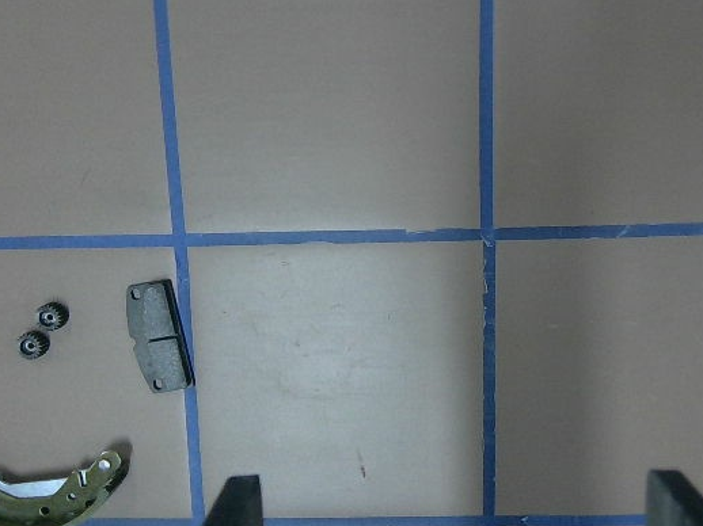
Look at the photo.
Prompt: Along the gripper's forward direction, how far do the fingertips have left to the small black bearing gear at (52,315)?
Response: About 32.9 centimetres, forward only.

Prompt: How far apart sideways are the gripper tips and the small black bearing gear at (52,315), and in what direction?
Response: It comes to 28.8 centimetres to the left.

